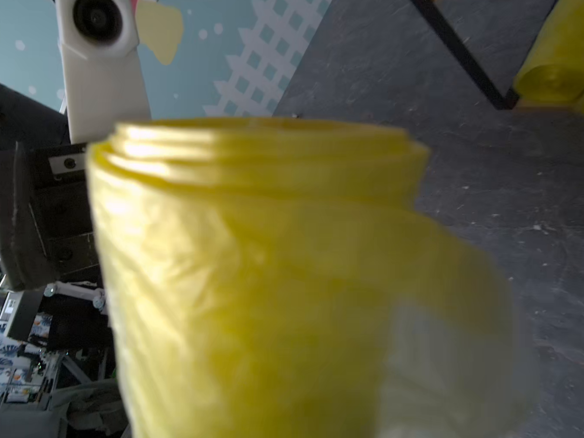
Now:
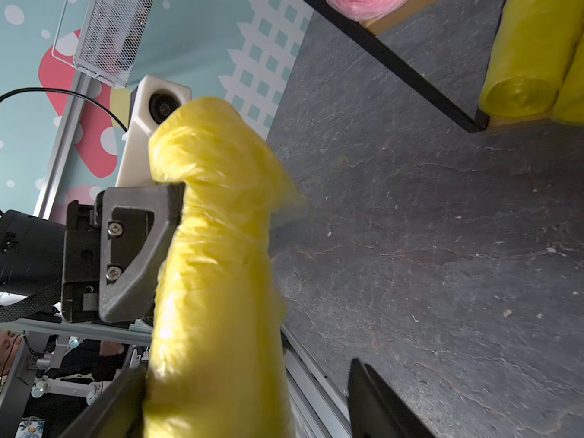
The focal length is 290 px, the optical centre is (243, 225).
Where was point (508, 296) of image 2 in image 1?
[489, 261]
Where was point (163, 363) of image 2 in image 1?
moved
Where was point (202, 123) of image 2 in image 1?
moved
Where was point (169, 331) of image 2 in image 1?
moved
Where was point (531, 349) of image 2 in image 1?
[496, 303]
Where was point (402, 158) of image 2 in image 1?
[427, 123]
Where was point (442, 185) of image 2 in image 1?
[458, 156]
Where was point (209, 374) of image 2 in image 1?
moved
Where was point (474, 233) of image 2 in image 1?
[476, 204]
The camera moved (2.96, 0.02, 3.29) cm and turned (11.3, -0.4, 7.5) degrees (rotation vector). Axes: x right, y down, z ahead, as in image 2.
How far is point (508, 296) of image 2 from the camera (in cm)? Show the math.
In image 1: (489, 261)
Lens distortion: small
Corrected for the turn = (489, 261) rotated by (-11.3, 0.4, -7.5) degrees = (507, 287)
Parallax in y = 287 - 296 = -9 px, too small to triangulate
Estimated depth ≈ 23.7 cm
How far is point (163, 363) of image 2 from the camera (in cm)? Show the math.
In image 1: it moved, so can't triangulate
Estimated depth ≈ 8.6 cm
